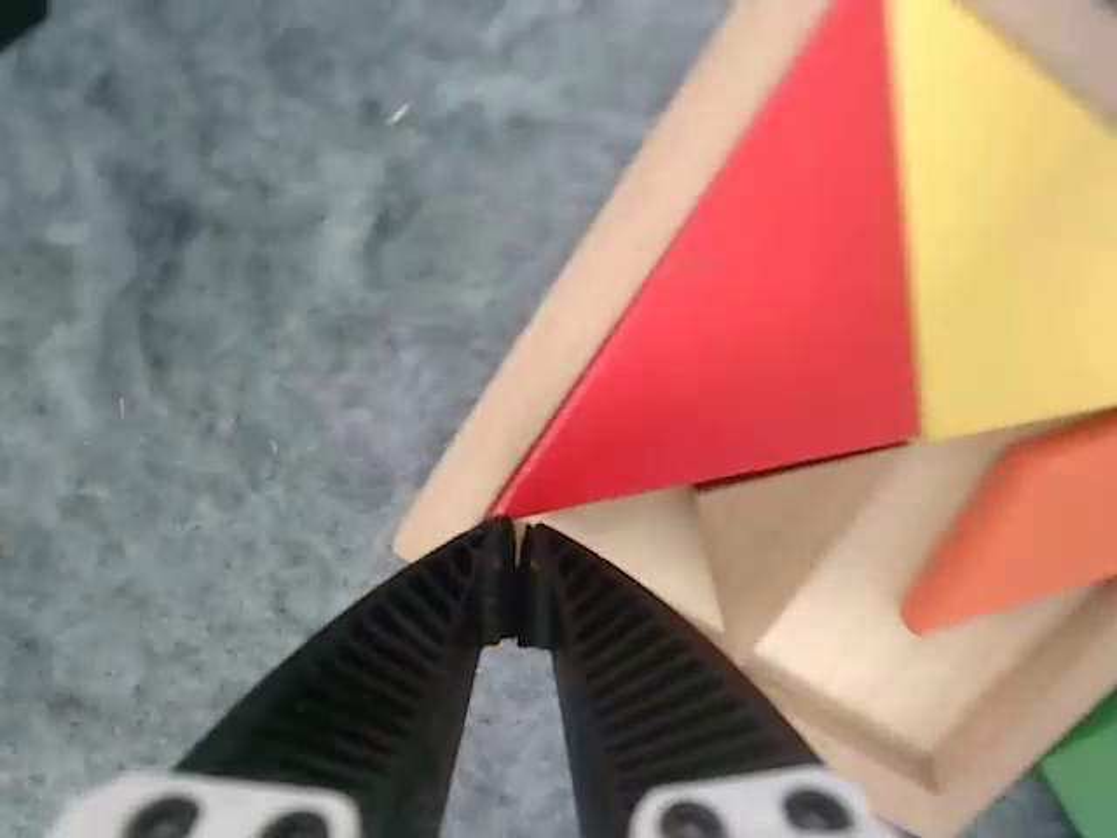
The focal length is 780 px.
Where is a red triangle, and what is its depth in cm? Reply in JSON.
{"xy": [751, 334], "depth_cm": 11.6}
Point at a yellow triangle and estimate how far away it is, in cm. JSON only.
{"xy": [995, 229], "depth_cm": 11.2}
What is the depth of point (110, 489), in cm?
13.2
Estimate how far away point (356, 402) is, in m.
0.13
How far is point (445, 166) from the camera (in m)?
0.12
